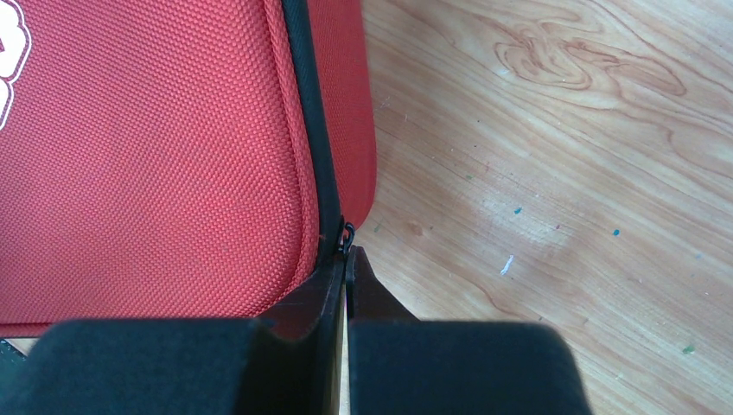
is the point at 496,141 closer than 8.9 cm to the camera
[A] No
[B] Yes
[A] No
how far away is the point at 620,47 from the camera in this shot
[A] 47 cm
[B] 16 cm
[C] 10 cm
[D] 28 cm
[B] 16 cm
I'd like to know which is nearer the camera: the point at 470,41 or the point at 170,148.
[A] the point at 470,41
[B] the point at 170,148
[B] the point at 170,148
